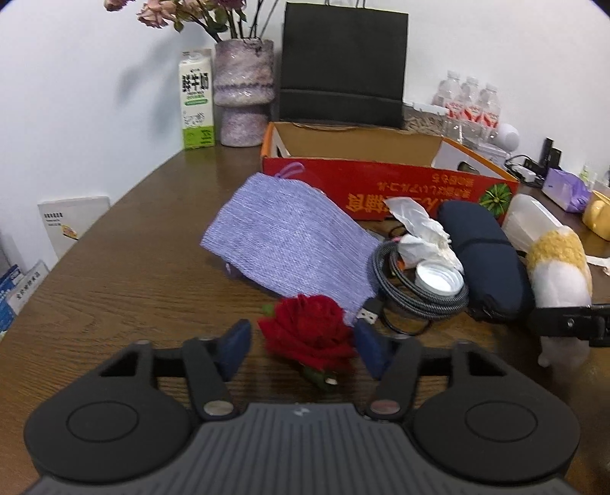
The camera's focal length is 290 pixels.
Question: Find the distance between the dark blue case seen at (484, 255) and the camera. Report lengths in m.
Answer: 0.209

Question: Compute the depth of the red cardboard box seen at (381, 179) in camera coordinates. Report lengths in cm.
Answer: 28.1

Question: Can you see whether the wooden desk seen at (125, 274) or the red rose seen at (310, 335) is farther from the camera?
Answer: wooden desk

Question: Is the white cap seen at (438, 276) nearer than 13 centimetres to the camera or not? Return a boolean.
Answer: false

